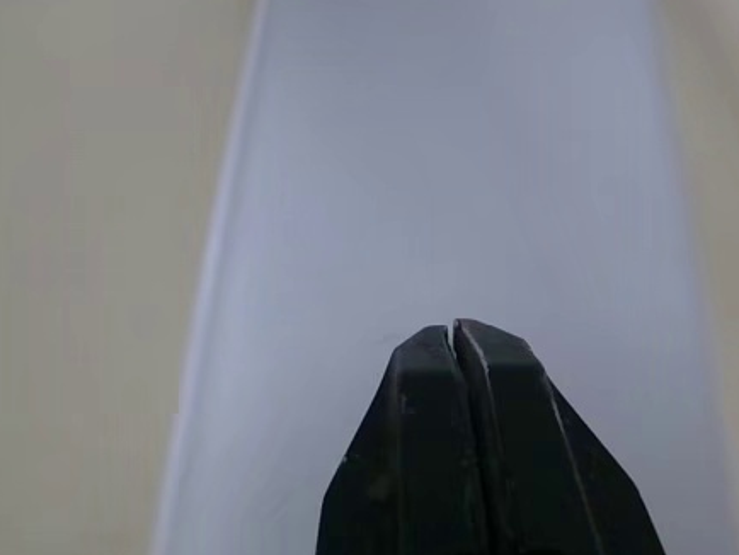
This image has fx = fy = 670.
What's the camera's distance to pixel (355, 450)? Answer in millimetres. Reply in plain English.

From where the picture was taken, pixel (355, 450) is about 70 mm away.

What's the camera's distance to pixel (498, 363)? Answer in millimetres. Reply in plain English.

From where the picture was taken, pixel (498, 363) is about 75 mm away.

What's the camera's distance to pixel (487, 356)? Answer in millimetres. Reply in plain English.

From where the picture was taken, pixel (487, 356) is about 76 mm away.

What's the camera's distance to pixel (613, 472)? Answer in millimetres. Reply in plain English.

From where the picture was taken, pixel (613, 472) is about 65 mm away.

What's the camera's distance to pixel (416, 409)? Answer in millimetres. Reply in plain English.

From where the picture was taken, pixel (416, 409) is about 70 mm away.

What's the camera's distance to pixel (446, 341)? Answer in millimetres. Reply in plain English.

From where the picture was taken, pixel (446, 341) is about 88 mm away.

